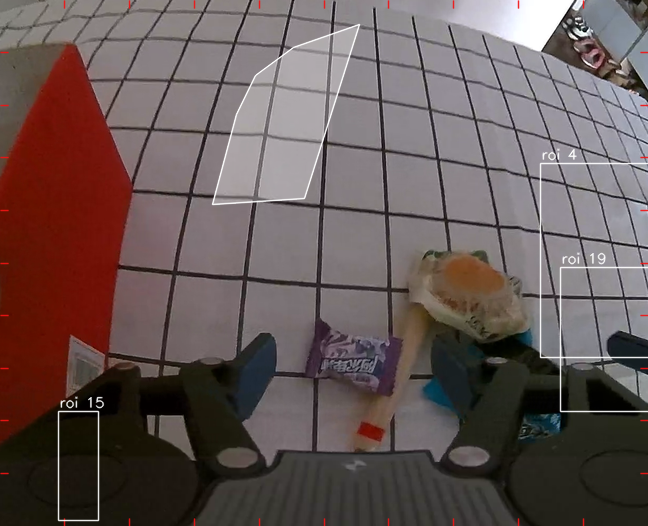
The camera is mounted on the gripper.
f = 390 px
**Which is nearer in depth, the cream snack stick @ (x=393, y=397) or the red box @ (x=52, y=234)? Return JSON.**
{"result": "red box"}

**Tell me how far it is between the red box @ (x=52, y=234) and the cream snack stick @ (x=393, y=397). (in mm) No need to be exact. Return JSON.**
{"result_mm": 156}

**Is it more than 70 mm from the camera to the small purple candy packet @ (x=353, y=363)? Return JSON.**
{"result": true}

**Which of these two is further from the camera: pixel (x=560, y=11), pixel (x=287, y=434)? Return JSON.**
{"result": "pixel (x=560, y=11)"}

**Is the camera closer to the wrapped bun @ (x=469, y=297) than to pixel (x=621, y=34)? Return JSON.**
{"result": true}

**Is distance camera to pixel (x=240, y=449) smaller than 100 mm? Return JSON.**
{"result": true}

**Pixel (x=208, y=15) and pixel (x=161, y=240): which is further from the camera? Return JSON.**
{"result": "pixel (x=208, y=15)"}

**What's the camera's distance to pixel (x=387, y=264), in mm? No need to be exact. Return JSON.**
{"result_mm": 207}

